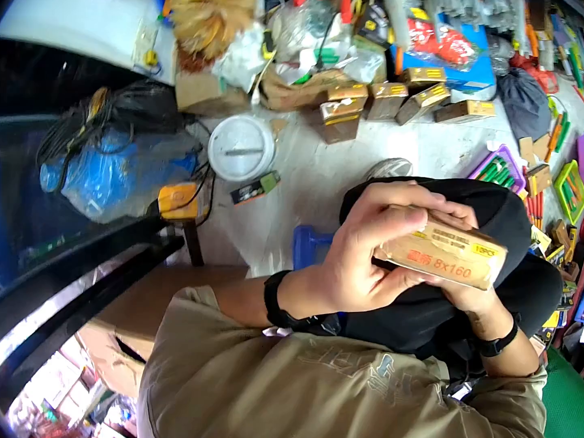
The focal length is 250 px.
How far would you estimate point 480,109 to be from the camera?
45.8 centimetres

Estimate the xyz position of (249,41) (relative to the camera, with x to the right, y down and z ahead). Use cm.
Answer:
(-11.9, -41.3, 47.6)

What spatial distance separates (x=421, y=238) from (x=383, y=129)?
68.4cm

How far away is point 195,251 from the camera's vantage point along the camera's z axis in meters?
0.883

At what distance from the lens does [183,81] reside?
48.7cm

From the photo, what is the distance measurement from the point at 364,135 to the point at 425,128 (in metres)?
0.214

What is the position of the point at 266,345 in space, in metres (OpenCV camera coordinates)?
(-0.033, 0.144, 0.260)

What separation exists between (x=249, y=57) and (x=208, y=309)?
0.534 metres

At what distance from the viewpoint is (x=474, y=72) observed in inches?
19.15

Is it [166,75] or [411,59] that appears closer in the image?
[411,59]

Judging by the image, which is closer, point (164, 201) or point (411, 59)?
point (411, 59)

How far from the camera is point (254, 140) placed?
0.609 metres

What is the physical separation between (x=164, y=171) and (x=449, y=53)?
835 mm

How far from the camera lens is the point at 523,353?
201 millimetres

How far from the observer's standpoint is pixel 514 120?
1.961 feet

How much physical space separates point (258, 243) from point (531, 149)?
44.87 inches

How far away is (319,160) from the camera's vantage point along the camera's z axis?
762 millimetres

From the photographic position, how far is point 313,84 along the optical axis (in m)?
0.549

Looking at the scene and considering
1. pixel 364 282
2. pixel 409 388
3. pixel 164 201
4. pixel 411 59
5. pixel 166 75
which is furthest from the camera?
pixel 164 201

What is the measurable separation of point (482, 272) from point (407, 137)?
2.325ft

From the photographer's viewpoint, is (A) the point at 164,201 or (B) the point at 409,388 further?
(A) the point at 164,201

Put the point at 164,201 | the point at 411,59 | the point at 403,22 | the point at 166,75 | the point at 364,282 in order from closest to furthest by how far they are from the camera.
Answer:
the point at 364,282
the point at 403,22
the point at 411,59
the point at 166,75
the point at 164,201

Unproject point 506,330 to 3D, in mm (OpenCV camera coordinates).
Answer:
(282, 157, 218)
